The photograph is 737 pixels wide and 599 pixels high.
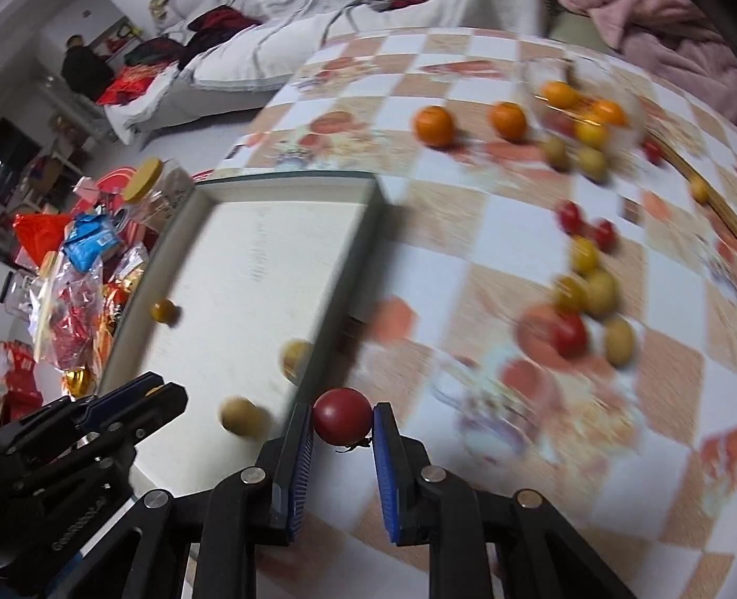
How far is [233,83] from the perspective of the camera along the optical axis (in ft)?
3.441

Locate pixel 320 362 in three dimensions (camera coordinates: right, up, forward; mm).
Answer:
(-29, -38, 190)

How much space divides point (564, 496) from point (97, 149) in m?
5.748

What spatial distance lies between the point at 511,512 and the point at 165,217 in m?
0.674

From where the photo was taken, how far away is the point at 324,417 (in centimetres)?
11.1

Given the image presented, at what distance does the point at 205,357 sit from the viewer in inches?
9.14

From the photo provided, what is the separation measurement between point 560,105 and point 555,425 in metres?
0.273

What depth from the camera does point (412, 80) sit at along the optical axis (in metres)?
0.320

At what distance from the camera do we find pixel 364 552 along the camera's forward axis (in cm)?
14.9

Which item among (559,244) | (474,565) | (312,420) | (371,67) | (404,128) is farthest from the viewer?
(371,67)

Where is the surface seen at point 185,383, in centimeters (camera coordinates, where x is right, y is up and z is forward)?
(-15.1, -6.7, 22.9)

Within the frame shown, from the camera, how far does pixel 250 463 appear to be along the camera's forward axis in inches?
7.35

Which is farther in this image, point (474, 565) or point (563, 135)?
point (563, 135)

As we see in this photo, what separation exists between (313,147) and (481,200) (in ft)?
0.605

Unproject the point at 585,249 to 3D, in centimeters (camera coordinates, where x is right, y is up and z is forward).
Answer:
(13.8, 3.5, 17.0)

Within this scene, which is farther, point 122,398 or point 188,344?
point 188,344

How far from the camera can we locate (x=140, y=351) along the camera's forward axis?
10.26 inches

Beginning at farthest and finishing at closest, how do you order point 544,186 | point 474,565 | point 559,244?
point 544,186 → point 559,244 → point 474,565

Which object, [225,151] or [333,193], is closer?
[333,193]

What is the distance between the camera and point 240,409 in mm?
183

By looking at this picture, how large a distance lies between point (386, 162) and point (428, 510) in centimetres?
26.7

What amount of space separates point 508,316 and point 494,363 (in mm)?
31

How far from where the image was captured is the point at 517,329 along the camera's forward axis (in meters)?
0.182
